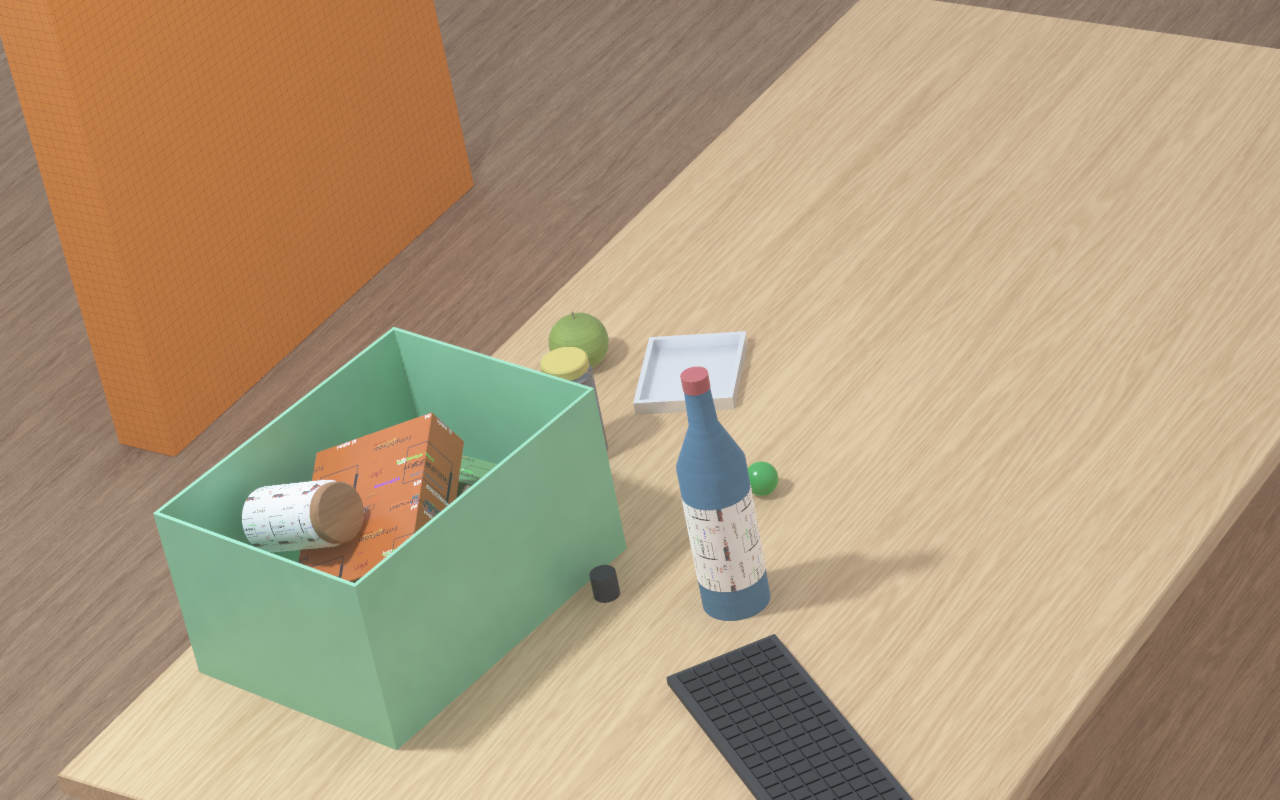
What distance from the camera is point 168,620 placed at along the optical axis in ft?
17.75

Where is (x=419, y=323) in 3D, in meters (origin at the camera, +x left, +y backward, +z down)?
(0.349, -5.974, -0.121)

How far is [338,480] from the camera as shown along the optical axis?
4192 millimetres

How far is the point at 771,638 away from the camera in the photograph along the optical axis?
4.07 metres

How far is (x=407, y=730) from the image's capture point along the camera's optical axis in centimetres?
404.7

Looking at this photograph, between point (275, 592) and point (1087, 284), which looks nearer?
point (275, 592)

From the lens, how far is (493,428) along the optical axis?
4312 mm

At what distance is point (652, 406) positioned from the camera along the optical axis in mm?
4494

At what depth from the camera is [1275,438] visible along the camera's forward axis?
425.0 cm

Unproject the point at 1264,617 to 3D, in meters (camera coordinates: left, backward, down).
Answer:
(-0.827, -5.003, 0.288)

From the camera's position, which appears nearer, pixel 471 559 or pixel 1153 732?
pixel 471 559

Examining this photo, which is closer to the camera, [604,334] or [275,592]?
[275,592]

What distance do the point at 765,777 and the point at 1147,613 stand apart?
1.531ft

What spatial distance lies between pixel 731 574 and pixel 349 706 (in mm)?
436

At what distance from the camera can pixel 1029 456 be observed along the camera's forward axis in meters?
4.30

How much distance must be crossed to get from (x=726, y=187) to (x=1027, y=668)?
3.699ft

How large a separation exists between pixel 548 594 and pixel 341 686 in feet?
0.91
